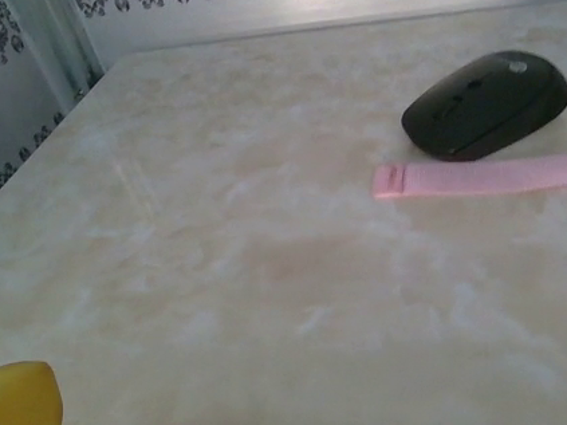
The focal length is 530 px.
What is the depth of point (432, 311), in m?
0.211
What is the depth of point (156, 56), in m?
0.476
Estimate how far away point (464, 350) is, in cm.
19.5
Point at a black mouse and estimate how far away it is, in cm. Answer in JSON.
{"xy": [485, 103], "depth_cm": 27.7}
